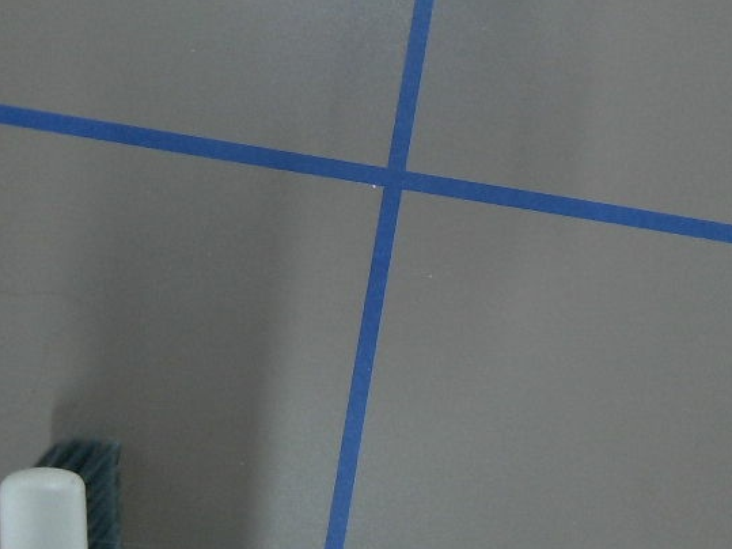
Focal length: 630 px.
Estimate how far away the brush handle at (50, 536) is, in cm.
26.7
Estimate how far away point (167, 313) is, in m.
0.332
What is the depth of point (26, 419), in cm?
33.1
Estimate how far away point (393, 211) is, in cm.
33.3
